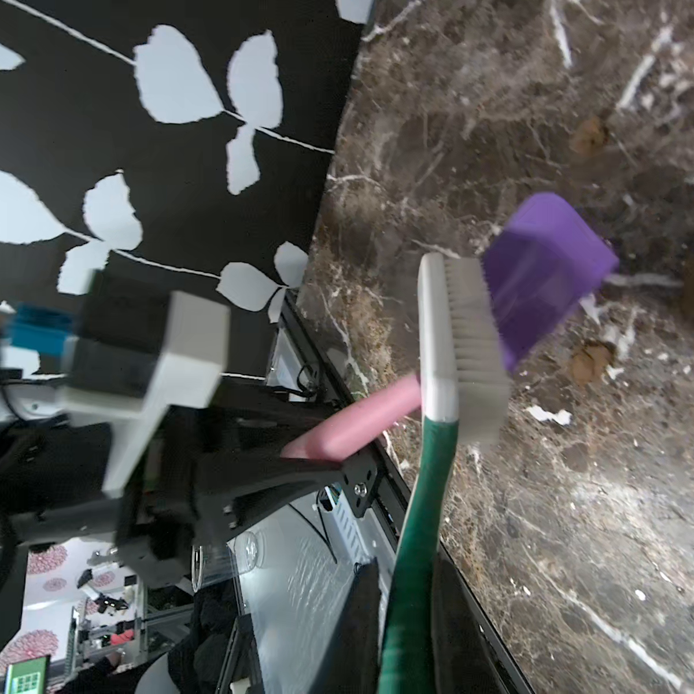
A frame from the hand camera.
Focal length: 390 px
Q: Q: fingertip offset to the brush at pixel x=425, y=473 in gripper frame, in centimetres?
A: Right 0.6 cm / up 1.3 cm / forward 2.0 cm.
